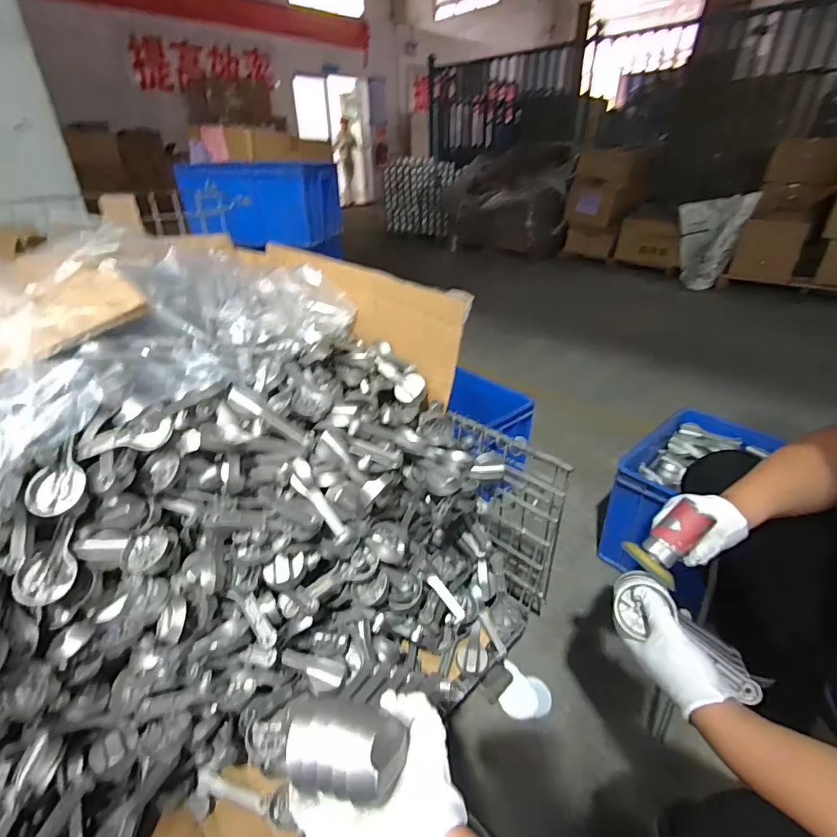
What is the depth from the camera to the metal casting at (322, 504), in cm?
60.8
